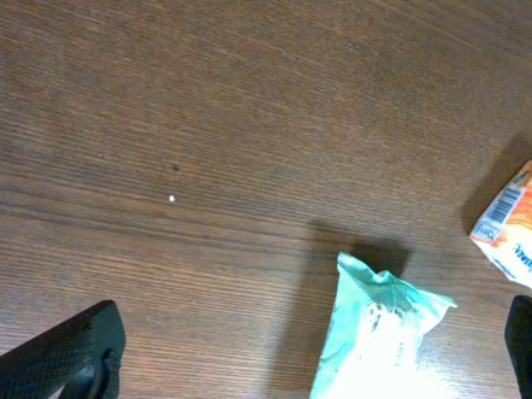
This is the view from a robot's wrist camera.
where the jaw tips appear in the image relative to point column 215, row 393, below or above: Above
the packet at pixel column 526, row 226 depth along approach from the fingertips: 147 millimeters
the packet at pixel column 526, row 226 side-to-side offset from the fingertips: Right 138 millimeters
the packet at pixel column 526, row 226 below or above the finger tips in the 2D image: Above
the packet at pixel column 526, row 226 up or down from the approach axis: Down
